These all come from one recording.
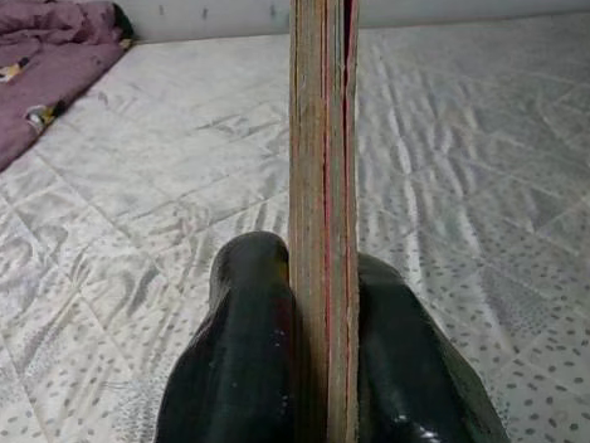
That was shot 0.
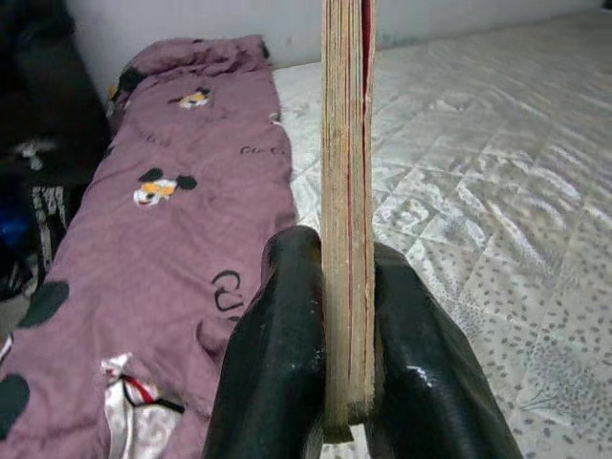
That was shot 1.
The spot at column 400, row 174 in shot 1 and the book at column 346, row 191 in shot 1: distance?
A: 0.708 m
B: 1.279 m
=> A
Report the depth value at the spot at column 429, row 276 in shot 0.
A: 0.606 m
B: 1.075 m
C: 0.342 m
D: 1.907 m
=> A
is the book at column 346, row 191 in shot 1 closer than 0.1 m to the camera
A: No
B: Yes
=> B
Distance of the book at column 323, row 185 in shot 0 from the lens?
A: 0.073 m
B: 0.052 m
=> A
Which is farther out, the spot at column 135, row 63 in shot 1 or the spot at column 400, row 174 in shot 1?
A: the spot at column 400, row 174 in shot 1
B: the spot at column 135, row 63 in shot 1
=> B
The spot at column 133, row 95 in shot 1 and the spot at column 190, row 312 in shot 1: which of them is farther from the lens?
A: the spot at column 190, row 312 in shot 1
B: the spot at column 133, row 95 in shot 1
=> B
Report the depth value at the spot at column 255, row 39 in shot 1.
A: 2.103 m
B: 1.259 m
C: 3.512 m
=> B
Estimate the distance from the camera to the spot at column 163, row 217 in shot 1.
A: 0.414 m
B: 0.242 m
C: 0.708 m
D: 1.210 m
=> C
